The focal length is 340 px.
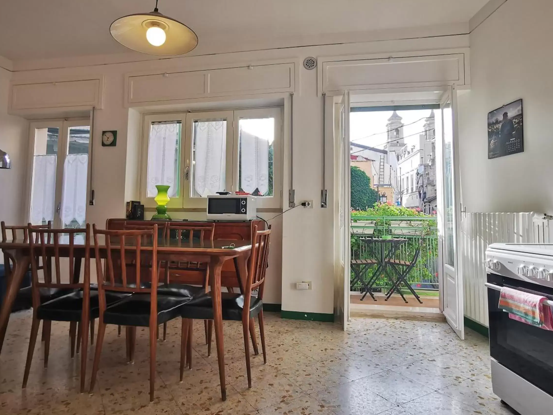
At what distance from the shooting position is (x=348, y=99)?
3.21 meters

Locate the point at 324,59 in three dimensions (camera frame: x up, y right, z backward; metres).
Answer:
(1.50, 0.48, -3.39)

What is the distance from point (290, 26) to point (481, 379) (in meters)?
3.24

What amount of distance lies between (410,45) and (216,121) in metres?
2.16

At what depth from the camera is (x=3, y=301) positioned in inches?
84.0

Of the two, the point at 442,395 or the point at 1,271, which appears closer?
the point at 442,395

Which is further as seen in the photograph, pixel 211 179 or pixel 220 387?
pixel 211 179

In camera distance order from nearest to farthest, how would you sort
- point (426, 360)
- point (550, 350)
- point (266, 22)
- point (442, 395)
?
point (550, 350) → point (442, 395) → point (426, 360) → point (266, 22)

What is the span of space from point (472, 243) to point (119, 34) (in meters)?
3.08

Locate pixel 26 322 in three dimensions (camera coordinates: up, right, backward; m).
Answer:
(-1.05, -2.31, -3.16)

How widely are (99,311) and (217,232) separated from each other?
1.49m

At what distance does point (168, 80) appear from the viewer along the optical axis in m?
3.74

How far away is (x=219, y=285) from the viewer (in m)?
1.90

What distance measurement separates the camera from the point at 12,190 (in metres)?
4.20

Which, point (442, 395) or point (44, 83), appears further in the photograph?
point (44, 83)

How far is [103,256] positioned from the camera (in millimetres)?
2094

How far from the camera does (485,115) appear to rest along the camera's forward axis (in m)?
3.00

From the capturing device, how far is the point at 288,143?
3.49 meters

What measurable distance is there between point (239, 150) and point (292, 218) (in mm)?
1033

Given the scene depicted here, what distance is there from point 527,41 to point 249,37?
242cm

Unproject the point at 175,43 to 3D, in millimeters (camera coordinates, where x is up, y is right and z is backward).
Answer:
(1012, -624, -2052)

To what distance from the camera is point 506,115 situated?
2700 mm

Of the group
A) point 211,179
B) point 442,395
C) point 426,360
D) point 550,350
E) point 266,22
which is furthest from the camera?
point 211,179
